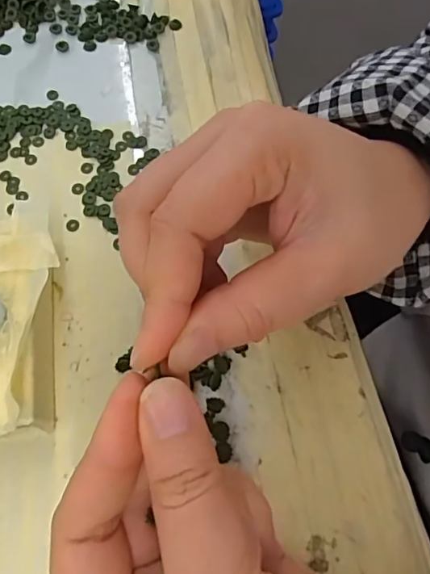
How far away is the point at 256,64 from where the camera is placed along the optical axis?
26.5 cm

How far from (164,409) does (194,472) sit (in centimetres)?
1.7

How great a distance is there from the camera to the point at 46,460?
205 mm

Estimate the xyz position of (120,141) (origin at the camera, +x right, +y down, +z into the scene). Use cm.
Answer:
(-4.9, -7.6, 24.7)

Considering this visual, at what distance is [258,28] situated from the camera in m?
0.279

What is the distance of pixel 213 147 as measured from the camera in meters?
0.151

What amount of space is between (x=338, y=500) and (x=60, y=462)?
4.13 inches

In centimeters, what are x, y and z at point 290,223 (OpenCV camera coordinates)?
(2.4, -2.2, 16.2)

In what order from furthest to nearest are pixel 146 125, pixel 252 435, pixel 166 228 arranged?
1. pixel 146 125
2. pixel 252 435
3. pixel 166 228

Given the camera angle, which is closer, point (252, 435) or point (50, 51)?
point (252, 435)

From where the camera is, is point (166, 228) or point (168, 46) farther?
point (168, 46)

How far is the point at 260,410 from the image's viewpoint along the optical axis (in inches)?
8.49

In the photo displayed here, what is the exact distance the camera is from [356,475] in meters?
0.210

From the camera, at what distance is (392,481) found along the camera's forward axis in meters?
0.210

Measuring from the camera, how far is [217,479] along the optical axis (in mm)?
146

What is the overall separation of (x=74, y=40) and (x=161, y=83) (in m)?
0.059

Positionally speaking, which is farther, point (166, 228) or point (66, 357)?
point (66, 357)

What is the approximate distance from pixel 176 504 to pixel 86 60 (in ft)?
0.745

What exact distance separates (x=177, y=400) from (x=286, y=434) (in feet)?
0.260

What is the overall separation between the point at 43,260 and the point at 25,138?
8.9cm

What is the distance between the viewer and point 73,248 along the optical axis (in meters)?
0.229

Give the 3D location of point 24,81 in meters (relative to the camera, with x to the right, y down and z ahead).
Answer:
(-0.105, -0.113, 0.255)

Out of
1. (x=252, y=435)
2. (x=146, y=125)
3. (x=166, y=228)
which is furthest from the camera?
(x=146, y=125)
